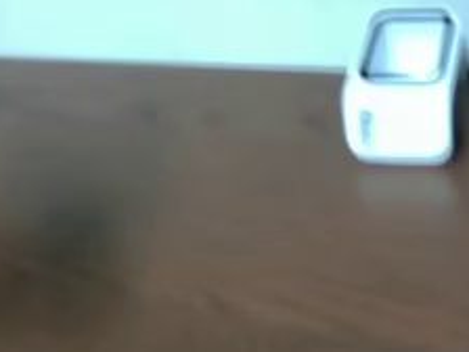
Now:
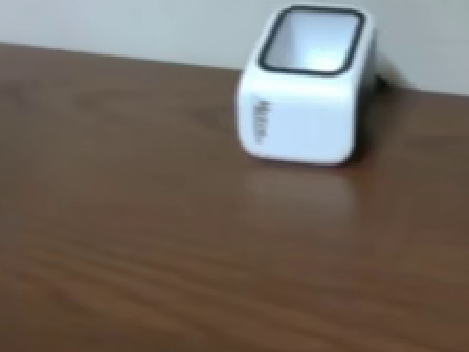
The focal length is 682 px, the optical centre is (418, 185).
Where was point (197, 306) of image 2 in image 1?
[331, 305]
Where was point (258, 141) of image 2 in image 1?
[366, 147]
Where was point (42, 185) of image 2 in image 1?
[184, 199]
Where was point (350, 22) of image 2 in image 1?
[440, 28]
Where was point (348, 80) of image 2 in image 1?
[443, 87]
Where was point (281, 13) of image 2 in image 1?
[376, 24]
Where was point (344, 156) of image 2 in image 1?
[445, 157]
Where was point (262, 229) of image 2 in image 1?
[377, 229]
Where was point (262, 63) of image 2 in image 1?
[364, 74]
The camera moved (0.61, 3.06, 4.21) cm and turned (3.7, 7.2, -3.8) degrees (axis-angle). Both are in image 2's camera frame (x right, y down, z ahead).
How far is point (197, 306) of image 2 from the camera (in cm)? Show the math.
Same point in image 1: (331, 305)
Lens distortion: small
Without the rotation = (331, 305) rotated by (-3.7, -7.2, 3.8) degrees = (231, 345)
Shift in y = 345 − 306 = 39 px
Pixels from centre = 345 − 185 = 160 px
Depth = (focal length × move down − pixels from centre × move ahead) ÷ shift = (682 × 3.06 − 160 × 4.21) ÷ 39 = (2086.92 − 673.6) ÷ 39 = 1413.32 ÷ 39 = 36.2 cm
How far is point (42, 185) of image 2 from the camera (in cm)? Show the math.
Same point in image 1: (184, 199)
Lens distortion: small
Without the rotation = (184, 199) rotated by (-3.7, -7.2, 3.8) degrees = (81, 226)
Shift in y = 226 − 185 = 41 px
Pixels from centre = 226 − 185 = 41 px
Depth = (focal length × move down − pixels from centre × move ahead) ÷ shift = (682 × 3.06 − 41 × 4.21) ÷ 41 = (2086.92 − 172.61) ÷ 41 = 1914.31 ÷ 41 = 46.7 cm
